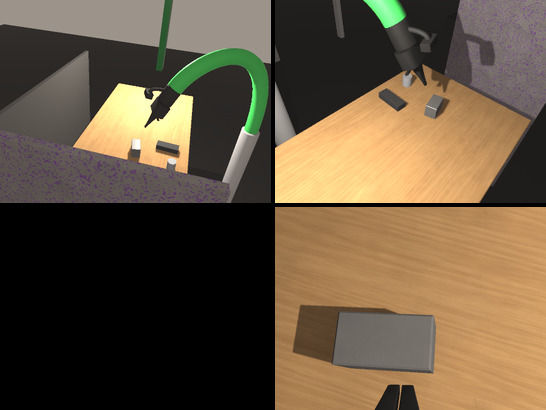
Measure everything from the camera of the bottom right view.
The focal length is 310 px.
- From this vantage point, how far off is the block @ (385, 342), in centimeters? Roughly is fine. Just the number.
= 22
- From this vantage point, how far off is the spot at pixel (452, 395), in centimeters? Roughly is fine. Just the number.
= 25
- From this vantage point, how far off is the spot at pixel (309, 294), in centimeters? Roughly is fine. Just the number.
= 29
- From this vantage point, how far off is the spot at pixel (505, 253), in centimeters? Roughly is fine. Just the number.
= 28
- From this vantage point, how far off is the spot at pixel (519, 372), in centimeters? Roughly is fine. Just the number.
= 25
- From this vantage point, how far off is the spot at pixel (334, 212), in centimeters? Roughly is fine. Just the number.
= 31
